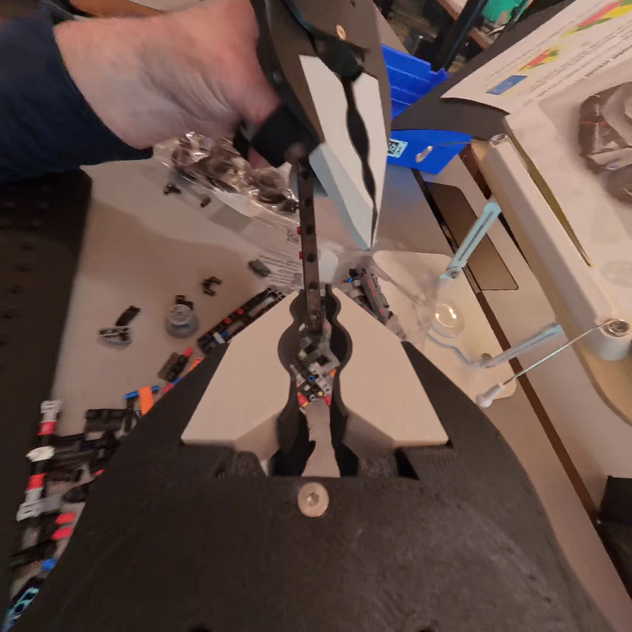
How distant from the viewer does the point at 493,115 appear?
27.8 centimetres

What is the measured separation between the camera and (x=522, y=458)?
306mm

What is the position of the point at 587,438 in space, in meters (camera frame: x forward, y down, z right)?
(0.350, 0.162, 0.358)

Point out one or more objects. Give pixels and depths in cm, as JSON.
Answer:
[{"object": "long black perforated lego beam", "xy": [309, 239], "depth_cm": 15.4}, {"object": "small multicoloured lego sub-assembly", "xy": [313, 376], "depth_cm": 23.6}]

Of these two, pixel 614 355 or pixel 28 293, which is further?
pixel 28 293

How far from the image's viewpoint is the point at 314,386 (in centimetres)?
24.2

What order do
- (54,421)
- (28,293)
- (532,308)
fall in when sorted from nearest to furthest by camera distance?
(54,421) < (28,293) < (532,308)

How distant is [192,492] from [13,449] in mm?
218

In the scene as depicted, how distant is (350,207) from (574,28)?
1.256 feet

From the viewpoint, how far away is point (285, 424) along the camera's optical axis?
0.232ft

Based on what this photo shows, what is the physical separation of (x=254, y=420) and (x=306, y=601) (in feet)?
0.117

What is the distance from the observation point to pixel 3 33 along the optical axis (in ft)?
0.525

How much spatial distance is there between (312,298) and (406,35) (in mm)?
4404

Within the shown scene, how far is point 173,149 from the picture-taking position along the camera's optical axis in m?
0.318

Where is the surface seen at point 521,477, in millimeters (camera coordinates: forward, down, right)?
(57, 35, 44)

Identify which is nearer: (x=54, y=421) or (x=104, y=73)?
(x=104, y=73)

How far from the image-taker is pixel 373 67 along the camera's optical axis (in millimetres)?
164

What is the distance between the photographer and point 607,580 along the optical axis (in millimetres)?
270
